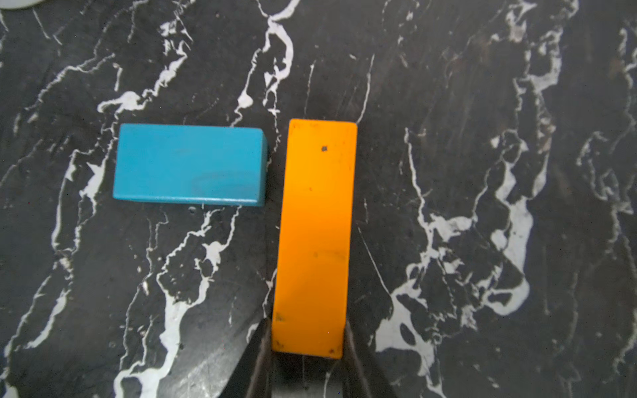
(1) How far apart are the fingertips and the teal block at [189, 165], in meters?
Solution: 0.081 m
(2) Quick one: in the hand's frame, is the orange block at [317, 234] up or down from the tool line, and how far, in meters?
Solution: 0.040 m up
(3) How far should the end effector advance along its axis to be level with the orange block at [317, 234], in meters?
Solution: 0.007 m
